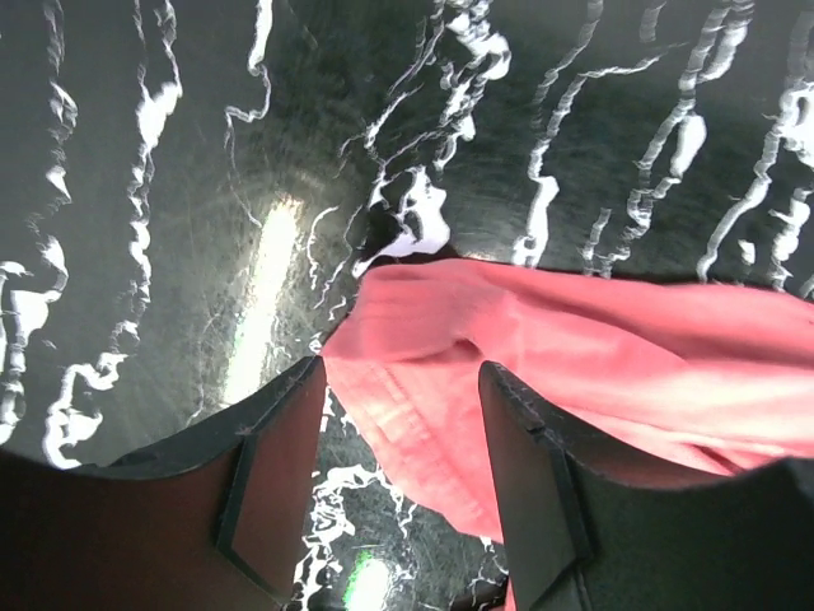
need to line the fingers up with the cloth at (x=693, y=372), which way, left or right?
Right
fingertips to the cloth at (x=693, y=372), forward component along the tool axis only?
41 millimetres
